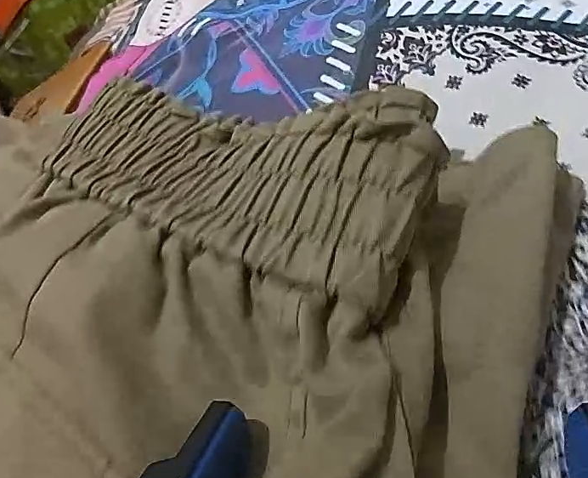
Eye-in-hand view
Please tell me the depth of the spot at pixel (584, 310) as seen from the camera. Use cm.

12 cm

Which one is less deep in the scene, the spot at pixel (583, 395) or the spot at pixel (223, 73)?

the spot at pixel (583, 395)

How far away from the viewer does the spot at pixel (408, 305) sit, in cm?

12 cm

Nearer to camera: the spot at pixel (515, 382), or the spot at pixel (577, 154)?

the spot at pixel (515, 382)

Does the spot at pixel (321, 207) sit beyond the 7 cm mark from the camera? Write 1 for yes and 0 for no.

1

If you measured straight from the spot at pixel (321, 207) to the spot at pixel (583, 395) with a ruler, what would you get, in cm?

8 cm

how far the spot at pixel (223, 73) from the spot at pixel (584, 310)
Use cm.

20 cm

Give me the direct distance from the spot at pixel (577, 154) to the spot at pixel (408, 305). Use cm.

8 cm

